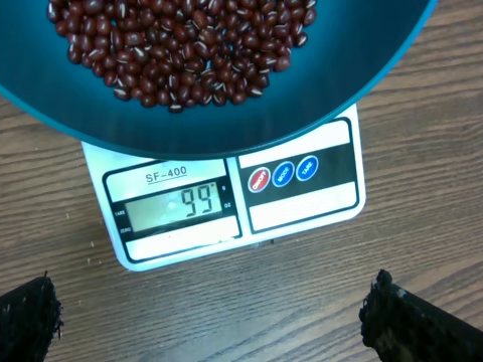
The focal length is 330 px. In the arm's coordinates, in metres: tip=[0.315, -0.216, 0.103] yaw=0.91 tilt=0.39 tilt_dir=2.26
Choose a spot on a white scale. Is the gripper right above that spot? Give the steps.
White scale: at (189, 209)
Spot straight below the gripper: (202, 227)
Error right in the image ≈ -0.007 m
Error up in the image ≈ 0.011 m
Image right, in the arm's axes = (cos(yaw), sin(yaw)) = (cos(0.91), sin(0.91)) = (0.614, 0.790)
Image up, in the arm's axes = (-sin(yaw), cos(yaw)) = (-0.790, 0.614)
Move = error right × image right + error up × image up = -0.007 × (0.614, 0.790) + 0.011 × (-0.790, 0.614) = (-0.013, 0.001) m
Target = tip + move = (0.315, -0.216) + (-0.013, 0.001) = (0.302, -0.215) m
Length of the move = √((-0.013)² + 0.001²) = 0.013 m
Lined up (within 0.02 m)? 0.013 < 0.02, so yes
